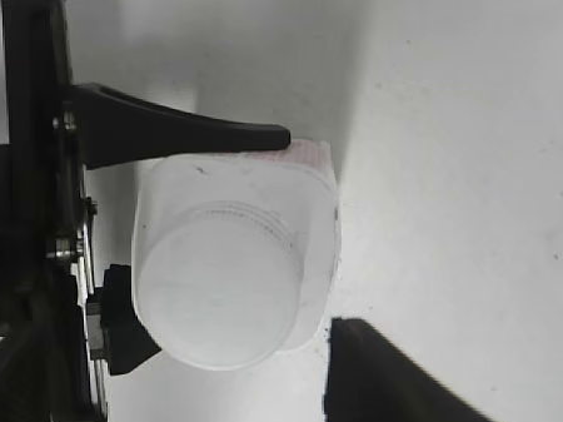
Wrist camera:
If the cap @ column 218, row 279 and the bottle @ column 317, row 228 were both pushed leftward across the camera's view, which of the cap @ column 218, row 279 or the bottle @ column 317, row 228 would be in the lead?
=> The cap
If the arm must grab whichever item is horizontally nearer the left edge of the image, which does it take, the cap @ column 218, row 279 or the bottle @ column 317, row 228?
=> The cap
